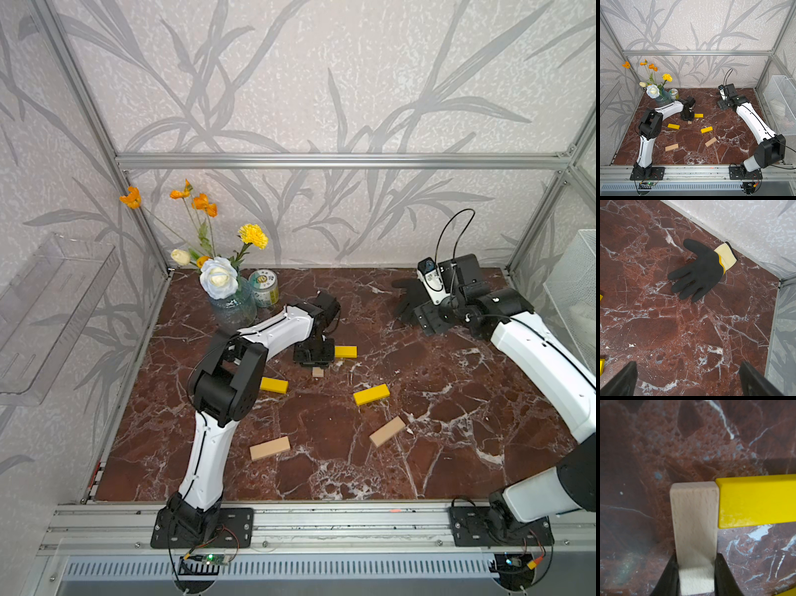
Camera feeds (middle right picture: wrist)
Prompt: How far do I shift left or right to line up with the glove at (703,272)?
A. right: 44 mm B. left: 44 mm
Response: A

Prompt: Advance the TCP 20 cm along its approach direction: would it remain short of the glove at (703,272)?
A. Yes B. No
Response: A

